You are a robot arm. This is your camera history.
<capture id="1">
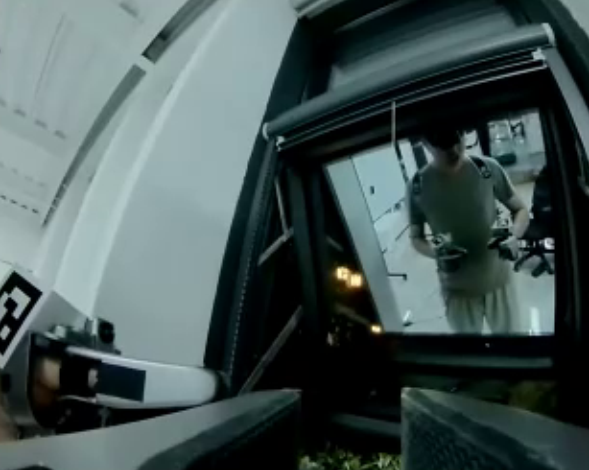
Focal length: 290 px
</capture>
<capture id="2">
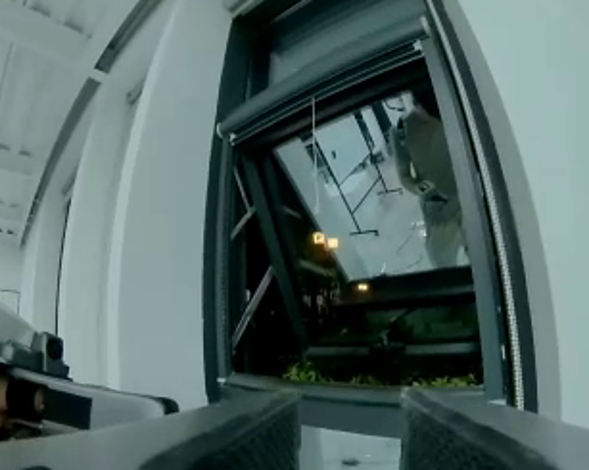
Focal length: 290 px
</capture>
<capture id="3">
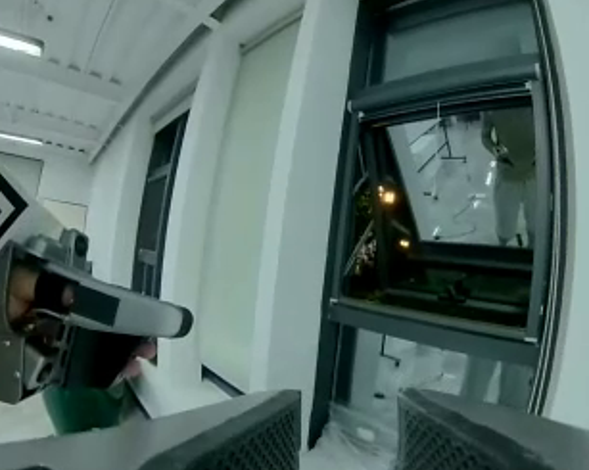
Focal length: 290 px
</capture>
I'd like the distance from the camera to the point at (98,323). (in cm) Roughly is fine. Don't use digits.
nineteen centimetres
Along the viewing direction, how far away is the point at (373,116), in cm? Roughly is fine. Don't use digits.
one hundred thirteen centimetres
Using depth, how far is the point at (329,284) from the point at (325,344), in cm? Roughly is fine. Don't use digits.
twenty-four centimetres
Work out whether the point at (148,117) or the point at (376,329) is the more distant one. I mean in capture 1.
the point at (148,117)
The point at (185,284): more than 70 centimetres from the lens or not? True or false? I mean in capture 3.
true
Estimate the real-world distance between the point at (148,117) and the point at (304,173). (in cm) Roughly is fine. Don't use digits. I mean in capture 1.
one hundred twenty-two centimetres
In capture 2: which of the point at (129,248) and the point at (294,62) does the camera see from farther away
the point at (294,62)
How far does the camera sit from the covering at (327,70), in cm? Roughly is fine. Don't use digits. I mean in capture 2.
seventy-four centimetres
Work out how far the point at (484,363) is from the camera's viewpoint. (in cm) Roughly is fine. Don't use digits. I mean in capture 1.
seventy-seven centimetres
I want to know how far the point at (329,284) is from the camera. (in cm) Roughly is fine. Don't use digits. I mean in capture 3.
one hundred twelve centimetres
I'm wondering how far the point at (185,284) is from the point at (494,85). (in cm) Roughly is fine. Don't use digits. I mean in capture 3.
one hundred eighty-one centimetres
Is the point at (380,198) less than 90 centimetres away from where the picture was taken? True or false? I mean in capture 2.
false
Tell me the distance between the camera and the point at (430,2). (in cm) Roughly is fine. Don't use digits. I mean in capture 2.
fifty-four centimetres
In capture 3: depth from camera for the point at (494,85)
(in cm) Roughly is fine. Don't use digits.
seventy-five centimetres
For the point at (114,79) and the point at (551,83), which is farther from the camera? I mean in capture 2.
the point at (114,79)
